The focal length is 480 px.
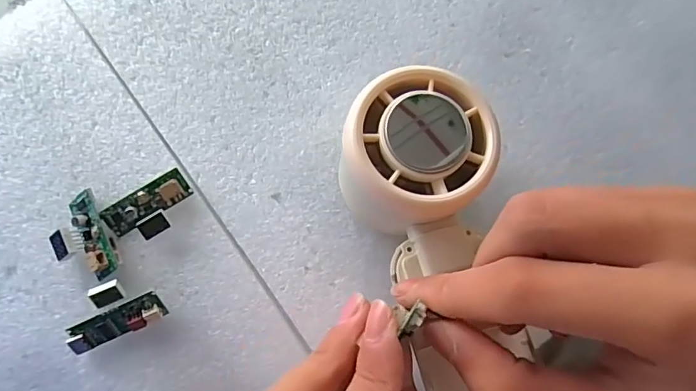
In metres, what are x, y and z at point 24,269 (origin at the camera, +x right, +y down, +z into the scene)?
(-0.143, 0.033, 0.210)

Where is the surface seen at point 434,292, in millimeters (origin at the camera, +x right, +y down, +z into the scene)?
(28, 31, 157)

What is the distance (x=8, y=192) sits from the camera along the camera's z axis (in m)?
0.21

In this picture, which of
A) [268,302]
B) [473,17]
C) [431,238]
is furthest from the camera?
[473,17]

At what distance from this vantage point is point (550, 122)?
22.8 centimetres

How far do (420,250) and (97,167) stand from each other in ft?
0.49

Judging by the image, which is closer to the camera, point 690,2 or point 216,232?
point 216,232

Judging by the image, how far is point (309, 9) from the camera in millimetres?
234

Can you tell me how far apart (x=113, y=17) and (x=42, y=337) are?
0.495 ft

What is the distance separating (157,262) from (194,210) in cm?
2.8

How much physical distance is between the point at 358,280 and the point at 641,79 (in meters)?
0.17

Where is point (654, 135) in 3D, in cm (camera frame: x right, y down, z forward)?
(14.4, -2.9, 22.8)

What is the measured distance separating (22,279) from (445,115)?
194 mm

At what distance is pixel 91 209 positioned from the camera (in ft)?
0.68

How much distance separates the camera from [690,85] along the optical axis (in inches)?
9.30

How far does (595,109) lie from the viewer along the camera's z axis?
23.0 cm

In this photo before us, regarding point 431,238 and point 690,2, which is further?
point 690,2

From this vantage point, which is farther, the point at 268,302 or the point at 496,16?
the point at 496,16

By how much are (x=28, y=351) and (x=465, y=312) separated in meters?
0.18

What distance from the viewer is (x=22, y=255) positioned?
0.21m

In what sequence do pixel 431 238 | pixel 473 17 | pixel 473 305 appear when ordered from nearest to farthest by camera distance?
pixel 473 305 → pixel 431 238 → pixel 473 17

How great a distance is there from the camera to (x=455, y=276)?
0.502 ft

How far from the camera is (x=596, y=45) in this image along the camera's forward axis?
0.779 feet
